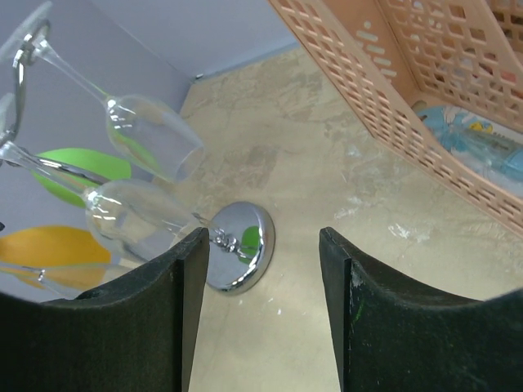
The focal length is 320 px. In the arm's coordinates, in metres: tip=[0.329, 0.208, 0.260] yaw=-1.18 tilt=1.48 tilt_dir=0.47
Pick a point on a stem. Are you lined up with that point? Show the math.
Stem: at (11, 153)
Where the gripper would land if it went straight down: (424, 319)
Gap right in the image ≈ -0.232 m
Gap up in the image ≈ 0.123 m
Image right, in the arm's axes = (cos(yaw), sin(yaw)) = (cos(-1.18), sin(-1.18)) = (0.381, -0.925)
Image up, in the arm's axes = (-sin(yaw), cos(yaw)) = (0.925, 0.381)
Move = gap right * image right + gap up * image up = -0.232 * (0.381, -0.925) + 0.123 * (0.925, 0.381) = (0.025, 0.261) m
New position = tip + move = (0.329, 0.208) + (0.025, 0.261) = (0.354, 0.469) m
Length of the move = sqrt(0.025^2 + 0.261^2) = 0.262 m
Lined up (within 0.02 m)? 0.262 >= 0.02, so no
